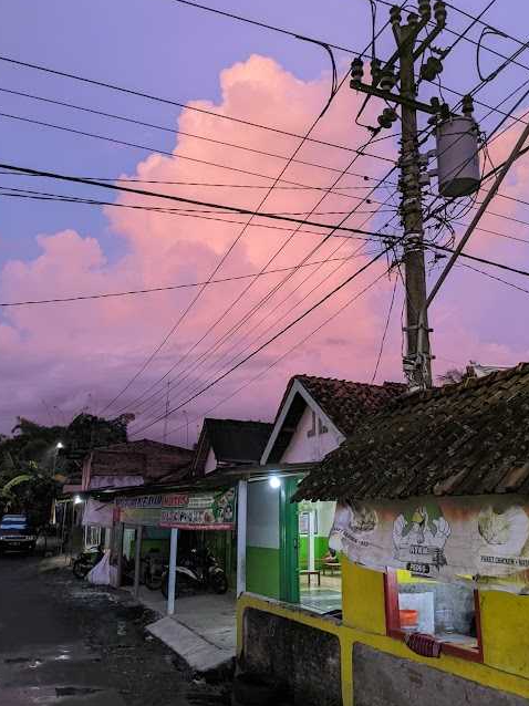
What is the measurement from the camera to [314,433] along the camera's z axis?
1585 centimetres

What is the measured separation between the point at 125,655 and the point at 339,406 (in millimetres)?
7547

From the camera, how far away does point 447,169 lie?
9.97 metres

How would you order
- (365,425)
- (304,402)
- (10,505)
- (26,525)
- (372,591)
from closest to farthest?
1. (372,591)
2. (365,425)
3. (304,402)
4. (26,525)
5. (10,505)

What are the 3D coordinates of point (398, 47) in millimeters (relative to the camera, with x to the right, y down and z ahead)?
(2437, -5542, 10492)

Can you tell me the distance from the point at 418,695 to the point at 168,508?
10.6 m

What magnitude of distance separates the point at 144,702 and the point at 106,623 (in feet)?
22.8

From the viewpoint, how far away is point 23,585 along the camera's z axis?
899 inches

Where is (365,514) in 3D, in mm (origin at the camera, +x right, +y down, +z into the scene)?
(1224, 1947, 7025)

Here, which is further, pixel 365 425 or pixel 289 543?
pixel 289 543

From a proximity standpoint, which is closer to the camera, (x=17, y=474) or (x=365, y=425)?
(x=365, y=425)

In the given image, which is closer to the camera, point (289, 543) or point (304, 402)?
point (289, 543)

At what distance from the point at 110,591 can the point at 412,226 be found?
17.9 meters

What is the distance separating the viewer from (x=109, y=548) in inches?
1011

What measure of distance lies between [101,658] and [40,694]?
2533 mm

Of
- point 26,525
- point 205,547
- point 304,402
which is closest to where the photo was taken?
point 304,402

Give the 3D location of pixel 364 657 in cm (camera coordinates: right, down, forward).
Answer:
(126, 383, 730)

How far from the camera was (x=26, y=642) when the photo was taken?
13335mm

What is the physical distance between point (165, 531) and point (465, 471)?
64.1ft

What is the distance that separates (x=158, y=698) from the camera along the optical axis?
9.44 metres

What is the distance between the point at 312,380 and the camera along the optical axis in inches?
645

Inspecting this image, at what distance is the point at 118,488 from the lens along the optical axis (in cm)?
2409

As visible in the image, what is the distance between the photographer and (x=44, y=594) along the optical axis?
2062 cm
